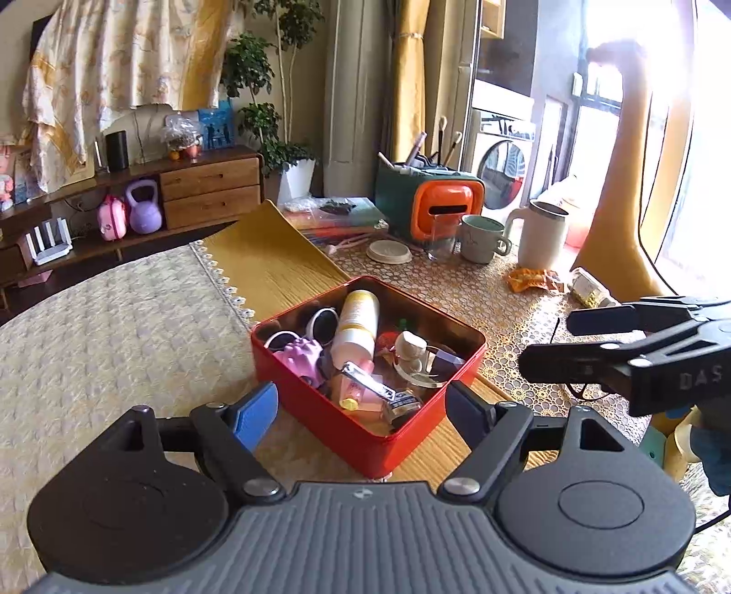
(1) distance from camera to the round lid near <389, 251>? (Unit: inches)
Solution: 24.9 in
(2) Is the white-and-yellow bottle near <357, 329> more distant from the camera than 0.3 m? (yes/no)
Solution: yes
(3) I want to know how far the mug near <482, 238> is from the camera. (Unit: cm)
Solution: 60.6 cm
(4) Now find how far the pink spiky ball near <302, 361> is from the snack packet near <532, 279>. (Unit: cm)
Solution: 45.3 cm
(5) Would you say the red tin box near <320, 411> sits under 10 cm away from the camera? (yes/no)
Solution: no
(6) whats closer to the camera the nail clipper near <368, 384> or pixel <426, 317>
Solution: the nail clipper near <368, 384>
